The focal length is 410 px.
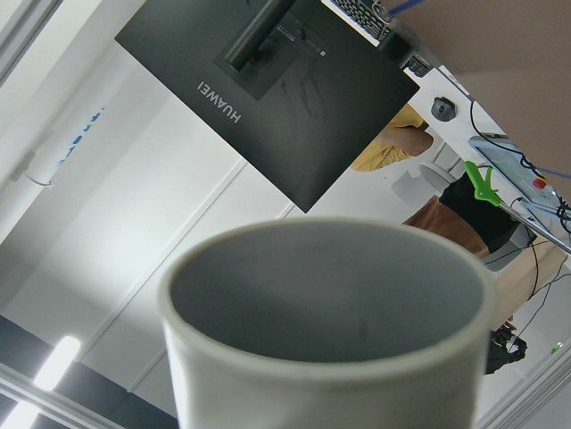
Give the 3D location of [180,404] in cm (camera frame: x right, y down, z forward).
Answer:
(-2.7, 4.9, 10.6)

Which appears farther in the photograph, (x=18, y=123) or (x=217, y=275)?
(x=18, y=123)

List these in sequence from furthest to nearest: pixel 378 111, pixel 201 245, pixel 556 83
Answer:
pixel 378 111
pixel 556 83
pixel 201 245

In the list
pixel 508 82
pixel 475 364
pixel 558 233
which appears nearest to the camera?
pixel 475 364

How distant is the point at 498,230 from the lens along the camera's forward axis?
1.861 meters

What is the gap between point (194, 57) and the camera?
2.660ft

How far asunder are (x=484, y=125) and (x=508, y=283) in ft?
2.672

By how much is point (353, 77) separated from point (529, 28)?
348 millimetres

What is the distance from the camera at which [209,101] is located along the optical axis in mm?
808

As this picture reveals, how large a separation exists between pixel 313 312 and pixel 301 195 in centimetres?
64.2

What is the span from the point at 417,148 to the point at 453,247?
160.0 centimetres

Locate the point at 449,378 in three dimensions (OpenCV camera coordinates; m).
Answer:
(0.034, 0.035, 0.087)

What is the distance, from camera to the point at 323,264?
0.472ft

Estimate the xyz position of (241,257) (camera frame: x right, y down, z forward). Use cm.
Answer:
(-1.5, 1.5, 13.9)

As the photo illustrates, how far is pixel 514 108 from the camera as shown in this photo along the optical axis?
2.089 feet

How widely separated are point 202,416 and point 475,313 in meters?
0.077

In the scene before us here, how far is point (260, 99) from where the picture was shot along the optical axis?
2.589 feet

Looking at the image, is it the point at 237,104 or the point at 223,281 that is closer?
the point at 223,281

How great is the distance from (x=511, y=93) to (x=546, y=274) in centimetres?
124.8

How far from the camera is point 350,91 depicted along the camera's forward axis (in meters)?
0.767

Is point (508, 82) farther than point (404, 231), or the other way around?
point (508, 82)

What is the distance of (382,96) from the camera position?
761mm

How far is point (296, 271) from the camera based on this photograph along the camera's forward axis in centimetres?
14.4
